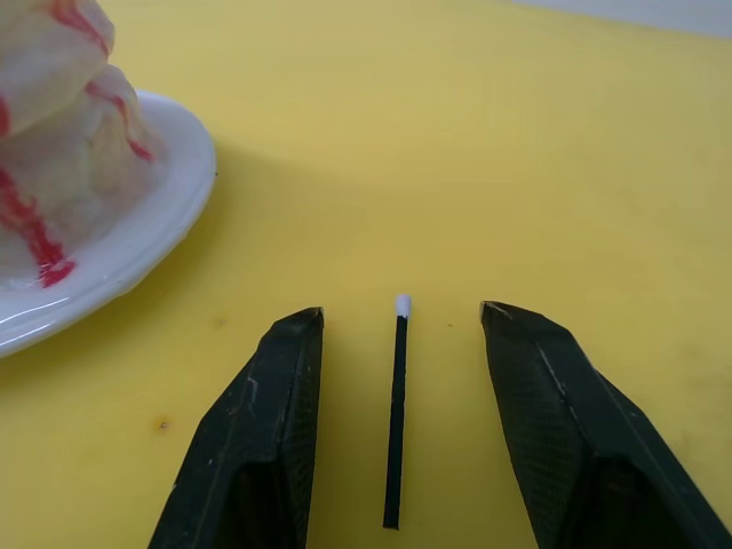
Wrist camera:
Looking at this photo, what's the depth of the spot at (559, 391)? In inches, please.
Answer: 2.5 in
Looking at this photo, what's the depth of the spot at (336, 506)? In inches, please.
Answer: 3.1 in
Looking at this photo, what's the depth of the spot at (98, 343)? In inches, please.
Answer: 3.9 in
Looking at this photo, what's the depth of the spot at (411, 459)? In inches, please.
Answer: 3.3 in
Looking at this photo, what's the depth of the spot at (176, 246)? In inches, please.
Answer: 4.4 in
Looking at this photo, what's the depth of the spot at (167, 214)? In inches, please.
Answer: 4.3 in
